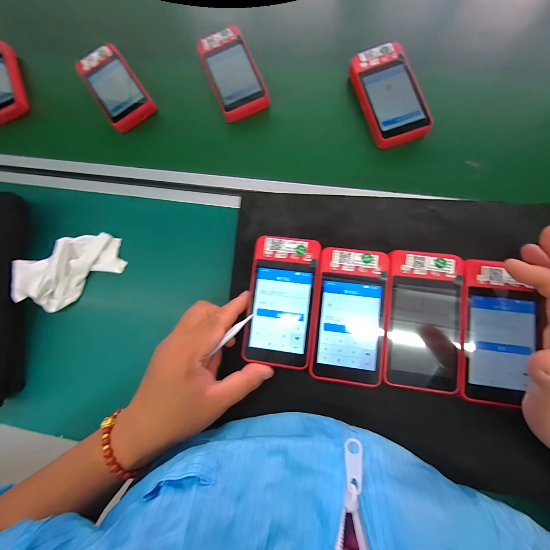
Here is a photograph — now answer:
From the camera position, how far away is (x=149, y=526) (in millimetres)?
129

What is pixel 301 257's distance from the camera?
23.2 centimetres

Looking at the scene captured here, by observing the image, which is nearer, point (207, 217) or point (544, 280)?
point (544, 280)

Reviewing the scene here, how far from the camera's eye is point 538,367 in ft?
0.46

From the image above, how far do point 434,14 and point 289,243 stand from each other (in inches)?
96.00

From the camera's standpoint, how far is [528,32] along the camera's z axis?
1410 millimetres

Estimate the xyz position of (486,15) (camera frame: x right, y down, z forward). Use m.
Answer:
(1.264, -1.550, 1.481)

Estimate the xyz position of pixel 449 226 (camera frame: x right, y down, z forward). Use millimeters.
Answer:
(170, -47, 241)

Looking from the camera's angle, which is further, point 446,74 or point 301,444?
point 446,74

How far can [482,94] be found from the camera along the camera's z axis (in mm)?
1718

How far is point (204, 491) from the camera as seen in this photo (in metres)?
0.14

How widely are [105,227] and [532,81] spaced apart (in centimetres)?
238.1

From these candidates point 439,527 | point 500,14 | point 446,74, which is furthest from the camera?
point 446,74

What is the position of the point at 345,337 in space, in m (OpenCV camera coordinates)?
(0.063, 0.056, 0.221)

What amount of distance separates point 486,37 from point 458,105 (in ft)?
1.26

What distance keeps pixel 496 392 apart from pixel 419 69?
8.224 ft

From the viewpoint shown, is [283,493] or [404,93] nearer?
[283,493]

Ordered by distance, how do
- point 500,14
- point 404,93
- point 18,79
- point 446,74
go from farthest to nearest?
point 446,74
point 500,14
point 18,79
point 404,93

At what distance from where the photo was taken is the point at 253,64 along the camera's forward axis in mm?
319

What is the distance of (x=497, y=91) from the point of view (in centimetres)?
165.3

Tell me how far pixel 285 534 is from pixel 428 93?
2682mm

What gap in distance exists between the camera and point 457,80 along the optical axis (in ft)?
5.78

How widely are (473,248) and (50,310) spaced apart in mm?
476
